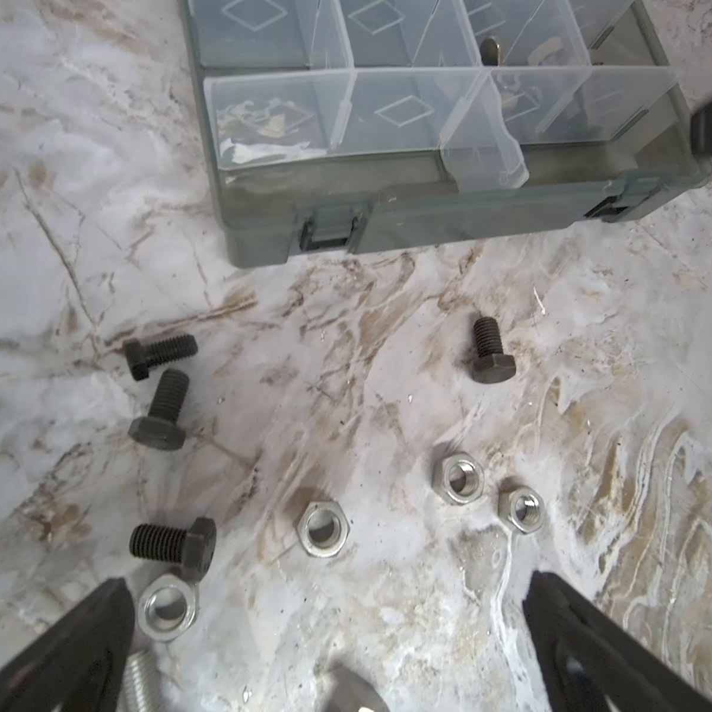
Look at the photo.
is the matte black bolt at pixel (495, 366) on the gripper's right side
Yes

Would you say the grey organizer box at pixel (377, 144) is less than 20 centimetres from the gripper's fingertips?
No

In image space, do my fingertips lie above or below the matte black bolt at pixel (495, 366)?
Below

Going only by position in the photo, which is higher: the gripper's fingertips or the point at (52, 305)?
The point at (52, 305)

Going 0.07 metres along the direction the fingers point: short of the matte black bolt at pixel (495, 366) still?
Yes

